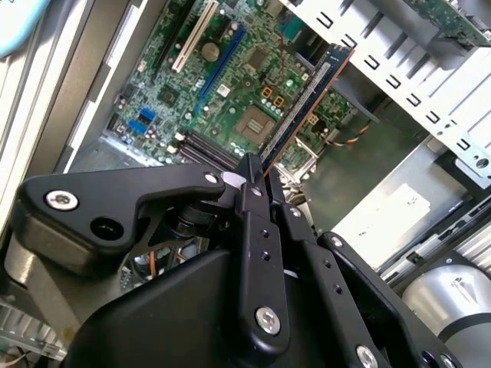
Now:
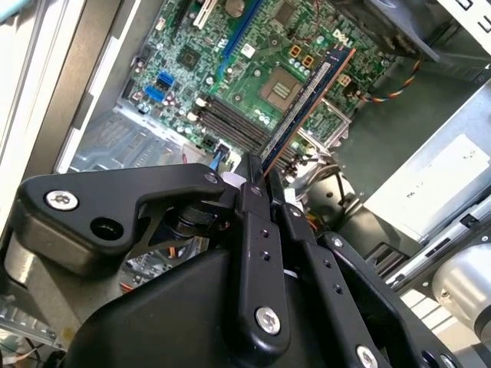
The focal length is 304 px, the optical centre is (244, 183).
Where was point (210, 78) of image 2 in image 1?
[189, 114]
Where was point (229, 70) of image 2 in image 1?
[206, 107]
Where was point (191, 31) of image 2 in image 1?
[170, 72]
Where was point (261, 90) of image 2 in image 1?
[237, 125]
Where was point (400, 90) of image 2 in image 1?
[355, 138]
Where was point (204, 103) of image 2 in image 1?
[182, 137]
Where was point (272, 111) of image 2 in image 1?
[247, 144]
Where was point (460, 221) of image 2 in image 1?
[407, 257]
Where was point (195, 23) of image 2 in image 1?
[173, 67]
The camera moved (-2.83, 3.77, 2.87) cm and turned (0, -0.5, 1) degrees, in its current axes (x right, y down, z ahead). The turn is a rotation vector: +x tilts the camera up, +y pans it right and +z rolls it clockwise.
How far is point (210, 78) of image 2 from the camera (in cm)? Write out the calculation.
Same point in image 1: (189, 114)
Lens distortion: small
Corrected for the turn = (189, 114) rotated by (0, 0.5, -1) degrees = (191, 115)
Disparity in y = 115 - 78 = 37 px
Pixels from centre = 115 - 183 = -68 px
Depth = (focal length * move down - pixels from centre * move ahead) / disparity = (304 * 3.77 - (-68) * 2.87) / 37 = (1146.08 - (-195.16)) / 37 = 1341.24 / 37 = 36.2 cm
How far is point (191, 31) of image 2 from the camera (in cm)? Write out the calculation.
Same point in image 1: (170, 72)
Lens distortion: small
Corrected for the turn = (170, 72) rotated by (0, 0.5, -1) degrees = (171, 74)
Disparity in y = 74 - 31 = 43 px
Pixels from centre = 74 - 183 = -109 px
Depth = (focal length * move down - pixels from centre * move ahead) / disparity = (304 * 3.77 - (-109) * 2.87) / 43 = (1146.08 - (-312.83)) / 43 = 1458.91 / 43 = 33.9 cm
